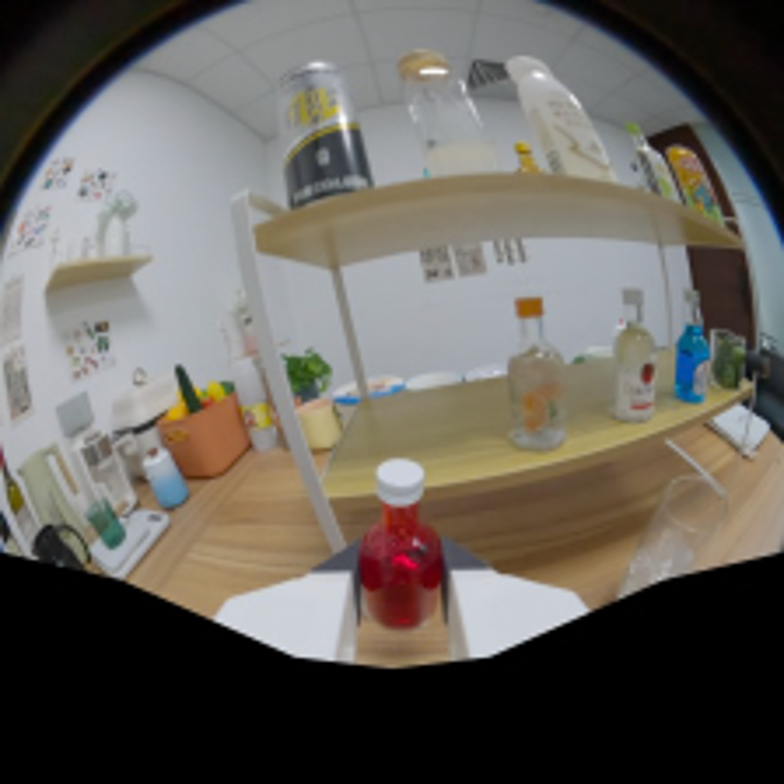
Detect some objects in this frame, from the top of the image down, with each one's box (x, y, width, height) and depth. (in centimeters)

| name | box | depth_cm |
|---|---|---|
| two-tier wooden shelf | [231, 175, 518, 375] | 23.0 |
| clear bottle with white cap | [612, 290, 46, 134] | 16.0 |
| clear bottle with orange cap | [508, 298, 59, 154] | 16.6 |
| green potted plant | [284, 346, 48, 56] | 135.7 |
| white plastic bottle | [231, 354, 45, 98] | 61.9 |
| orange storage basket | [158, 392, 94, 88] | 55.3 |

